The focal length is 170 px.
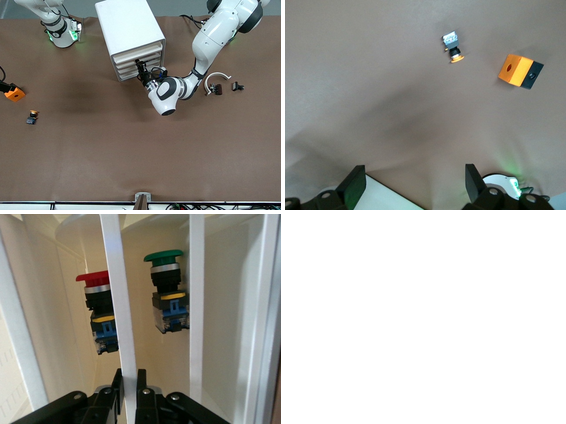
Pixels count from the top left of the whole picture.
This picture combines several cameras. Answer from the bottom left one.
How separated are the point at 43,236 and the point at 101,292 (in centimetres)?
7.9

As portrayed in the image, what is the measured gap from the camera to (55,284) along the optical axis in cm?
18.3

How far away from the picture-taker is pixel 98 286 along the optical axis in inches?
6.07

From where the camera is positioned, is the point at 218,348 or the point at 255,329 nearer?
the point at 255,329

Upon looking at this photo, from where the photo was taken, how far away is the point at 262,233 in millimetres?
144

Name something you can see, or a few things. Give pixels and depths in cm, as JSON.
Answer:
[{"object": "red-capped button", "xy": [98, 308], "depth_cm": 15.8}]

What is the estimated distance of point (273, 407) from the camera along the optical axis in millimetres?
184

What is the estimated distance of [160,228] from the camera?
15.9 centimetres

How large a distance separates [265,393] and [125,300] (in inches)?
7.04

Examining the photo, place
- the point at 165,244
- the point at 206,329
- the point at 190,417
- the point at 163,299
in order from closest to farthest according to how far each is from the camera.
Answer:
the point at 190,417
the point at 163,299
the point at 165,244
the point at 206,329

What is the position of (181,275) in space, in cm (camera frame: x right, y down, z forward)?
(3.7, -4.3, 16.1)

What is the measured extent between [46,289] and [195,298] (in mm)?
133

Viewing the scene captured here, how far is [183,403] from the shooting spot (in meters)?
0.10

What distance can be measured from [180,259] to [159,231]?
0.04 m

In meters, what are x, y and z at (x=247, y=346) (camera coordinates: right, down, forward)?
(0.111, 0.027, 0.177)

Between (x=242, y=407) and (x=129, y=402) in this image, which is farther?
(x=242, y=407)

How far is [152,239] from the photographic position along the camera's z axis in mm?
201

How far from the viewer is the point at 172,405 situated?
0.10m
